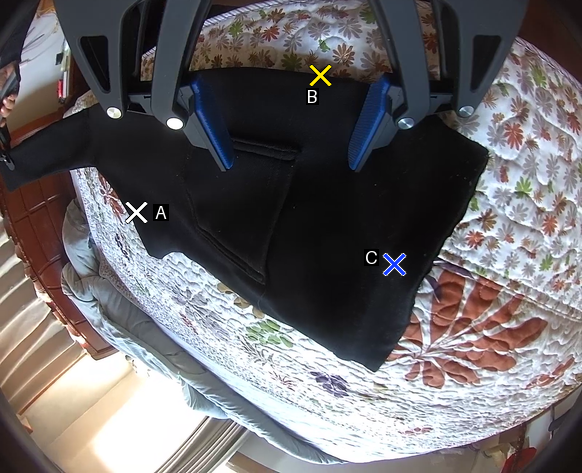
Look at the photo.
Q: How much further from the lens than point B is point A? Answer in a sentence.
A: Taking point B as the reference, point A is farther away by 162 millimeters.
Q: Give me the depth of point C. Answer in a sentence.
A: Point C sits 100 millimeters from the camera.
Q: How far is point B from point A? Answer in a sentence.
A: The distance from point B to point A is 292 millimeters.
